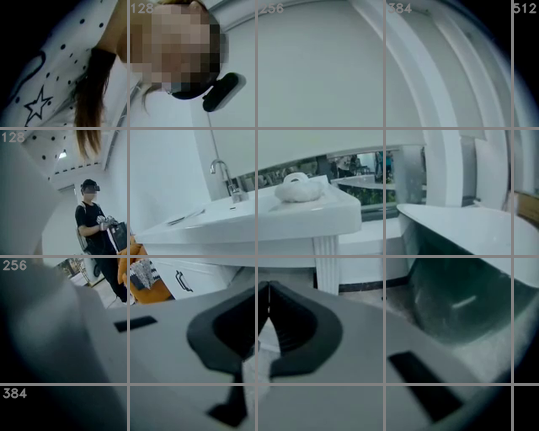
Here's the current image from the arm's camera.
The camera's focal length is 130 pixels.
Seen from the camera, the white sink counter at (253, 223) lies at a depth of 218mm.
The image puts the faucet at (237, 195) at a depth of 712mm.
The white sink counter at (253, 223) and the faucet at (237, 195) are 536mm apart.
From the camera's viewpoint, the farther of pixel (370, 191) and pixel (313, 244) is pixel (370, 191).
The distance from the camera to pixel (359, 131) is 585mm.
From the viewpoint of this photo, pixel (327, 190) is 367mm away.
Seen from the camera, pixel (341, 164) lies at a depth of 1205mm.
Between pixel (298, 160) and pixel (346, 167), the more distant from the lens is pixel (346, 167).
